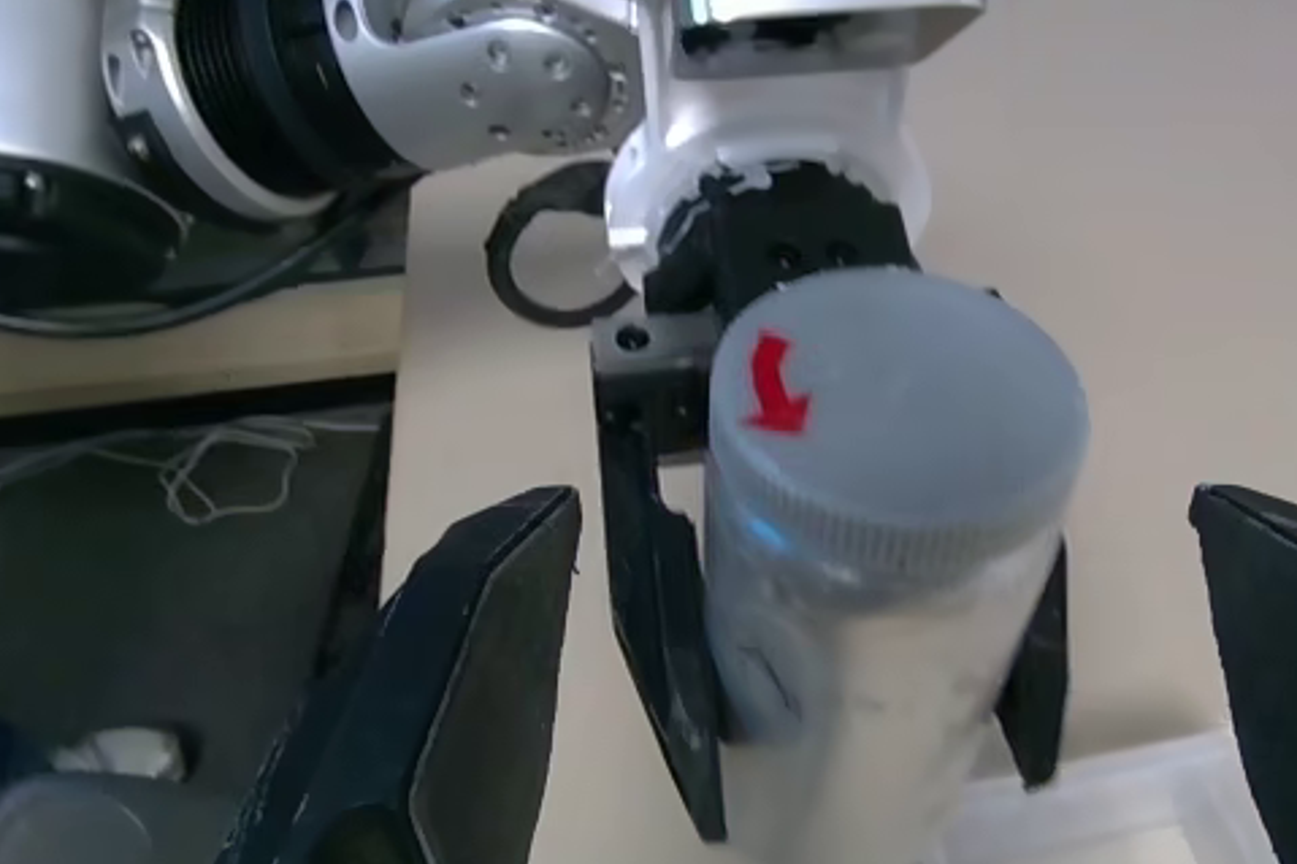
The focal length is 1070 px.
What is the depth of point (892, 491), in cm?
12.8
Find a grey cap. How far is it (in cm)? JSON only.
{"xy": [900, 421], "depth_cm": 13.5}
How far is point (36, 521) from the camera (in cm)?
106.2
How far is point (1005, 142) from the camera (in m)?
0.608
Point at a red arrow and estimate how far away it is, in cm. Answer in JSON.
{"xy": [778, 410], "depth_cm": 13.8}
